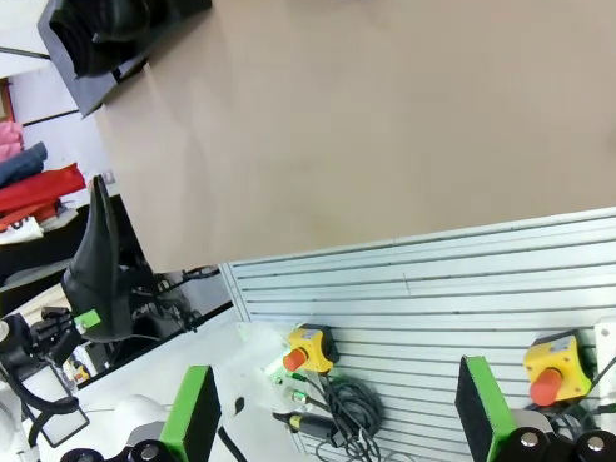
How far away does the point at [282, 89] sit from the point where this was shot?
~56.1 cm
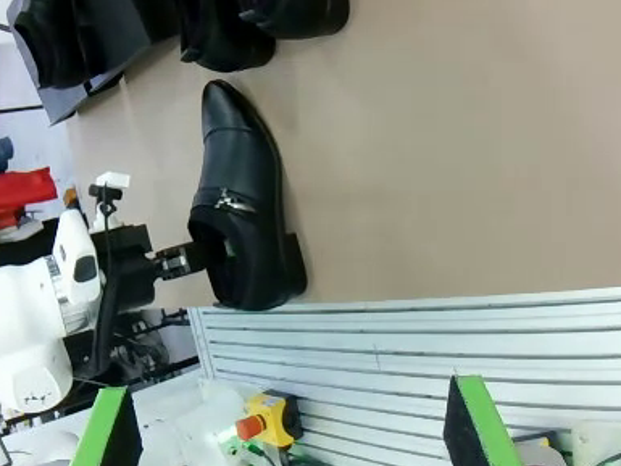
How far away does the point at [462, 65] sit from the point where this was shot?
~45.7 cm
